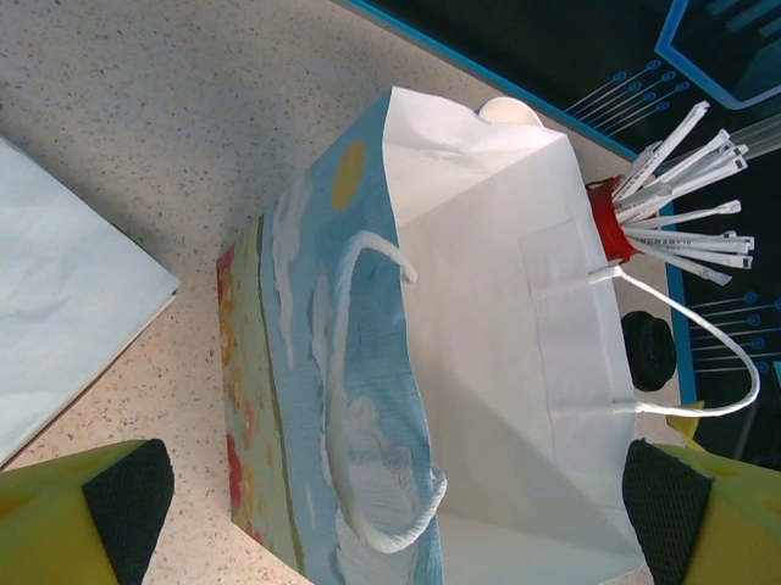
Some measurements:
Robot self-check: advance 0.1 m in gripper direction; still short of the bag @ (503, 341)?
Yes
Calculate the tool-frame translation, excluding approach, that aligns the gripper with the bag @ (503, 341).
Right 2.5 in, then down 3.4 in
